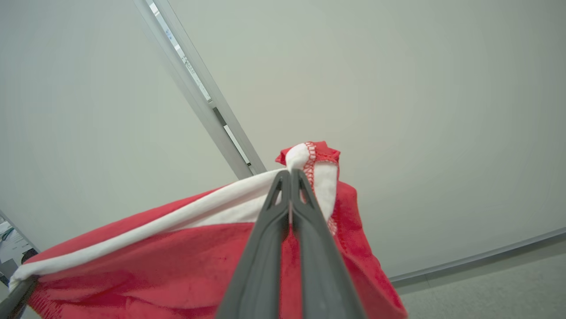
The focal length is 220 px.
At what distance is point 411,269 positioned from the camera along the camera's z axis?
24.56 inches

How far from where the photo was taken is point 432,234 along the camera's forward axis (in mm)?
574

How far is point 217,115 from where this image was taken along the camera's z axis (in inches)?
20.94

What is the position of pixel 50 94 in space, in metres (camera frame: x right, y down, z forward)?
(-0.616, -0.174, 0.560)

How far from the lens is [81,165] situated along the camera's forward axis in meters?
0.636

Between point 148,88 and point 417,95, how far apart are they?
2.016 ft

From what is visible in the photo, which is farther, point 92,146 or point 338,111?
point 92,146

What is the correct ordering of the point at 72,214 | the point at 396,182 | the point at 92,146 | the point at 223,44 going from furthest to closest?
the point at 72,214
the point at 92,146
the point at 396,182
the point at 223,44

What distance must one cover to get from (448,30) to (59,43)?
2.866 feet

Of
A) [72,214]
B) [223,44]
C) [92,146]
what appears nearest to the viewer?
[223,44]

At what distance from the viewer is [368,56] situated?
44.2 centimetres

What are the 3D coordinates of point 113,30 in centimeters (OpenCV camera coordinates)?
(-38.0, -29.4, 48.3)

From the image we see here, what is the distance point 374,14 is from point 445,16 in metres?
0.136

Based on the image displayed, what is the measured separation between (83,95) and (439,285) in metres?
0.873

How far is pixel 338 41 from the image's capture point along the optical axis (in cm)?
43.9

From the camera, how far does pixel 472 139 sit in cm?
47.7

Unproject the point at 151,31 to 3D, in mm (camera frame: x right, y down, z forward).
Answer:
(-283, -283, 473)

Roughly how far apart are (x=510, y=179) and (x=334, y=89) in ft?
1.571

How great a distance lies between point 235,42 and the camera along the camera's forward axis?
46.2cm

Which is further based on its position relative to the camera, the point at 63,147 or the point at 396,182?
the point at 63,147

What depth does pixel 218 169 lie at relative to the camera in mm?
581

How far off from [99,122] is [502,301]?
2.878 ft

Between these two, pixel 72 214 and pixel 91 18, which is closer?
pixel 91 18
